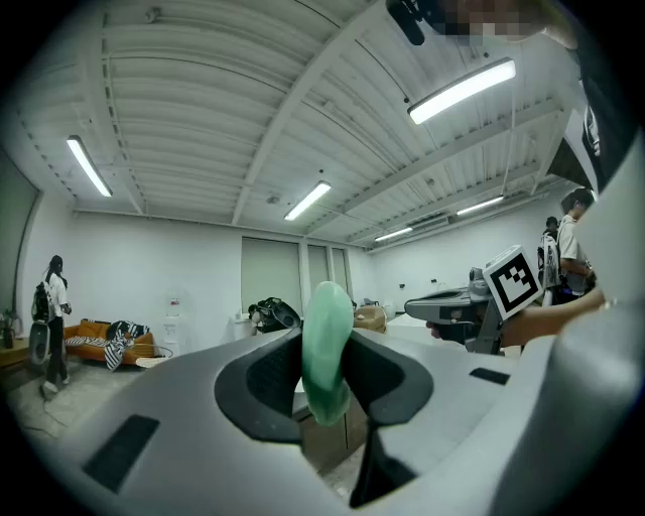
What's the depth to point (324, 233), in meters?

4.339 meters

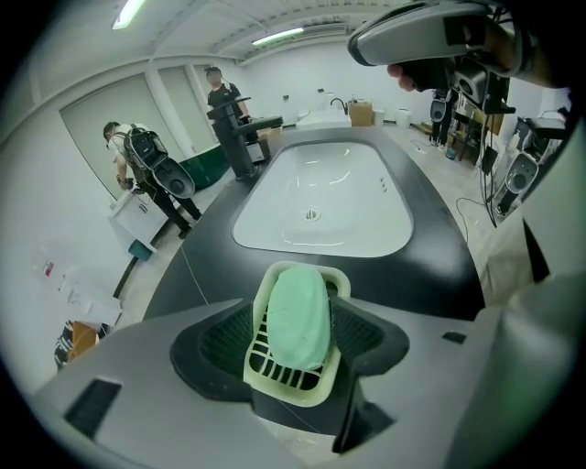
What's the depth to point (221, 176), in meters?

2.370 meters

